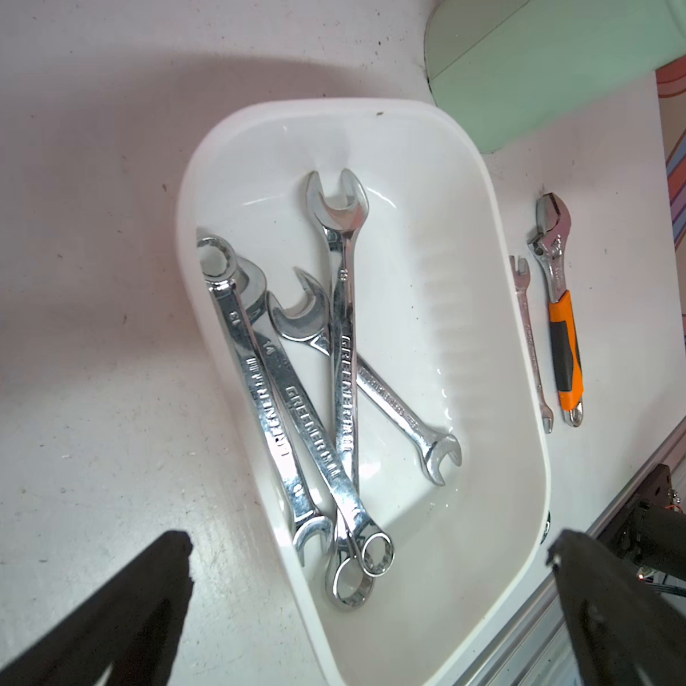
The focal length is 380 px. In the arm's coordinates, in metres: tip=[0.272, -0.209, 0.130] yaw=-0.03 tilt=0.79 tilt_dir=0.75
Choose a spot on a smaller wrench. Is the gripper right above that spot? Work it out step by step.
Smaller wrench: pixel (311, 522)
Spot straight below the gripper: (234, 458)
Offset right in the image ≈ 0.041 m
Offset up in the image ≈ -0.039 m
Image right, in the arm's axes = (cos(yaw), sin(yaw)) = (cos(-0.03), sin(-0.03)) = (1.000, -0.030)
Image up, in the arm's axes = (-sin(yaw), cos(yaw)) = (0.030, 1.000)
Move = offset right × image right + offset up × image up = 0.041 × (1.000, -0.030) + (-0.039) × (0.030, 1.000) = (0.040, -0.040) m
Goal = tip + move = (0.272, -0.209) + (0.040, -0.040) = (0.312, -0.249) m
Length of the move = √(0.040² + (-0.040)²) = 0.057 m
Lined up (within 0.02 m)? 0.057 ≥ 0.02, so no
